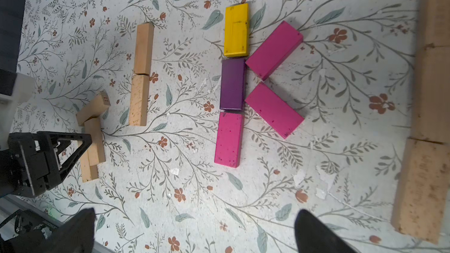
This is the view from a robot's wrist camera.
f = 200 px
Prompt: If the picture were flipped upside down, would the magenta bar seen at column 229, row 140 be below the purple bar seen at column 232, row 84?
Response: No

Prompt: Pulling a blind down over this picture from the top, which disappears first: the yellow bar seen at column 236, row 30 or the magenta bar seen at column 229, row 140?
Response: The yellow bar

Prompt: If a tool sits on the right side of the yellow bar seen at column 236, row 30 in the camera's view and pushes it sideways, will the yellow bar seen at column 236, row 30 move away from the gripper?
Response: No

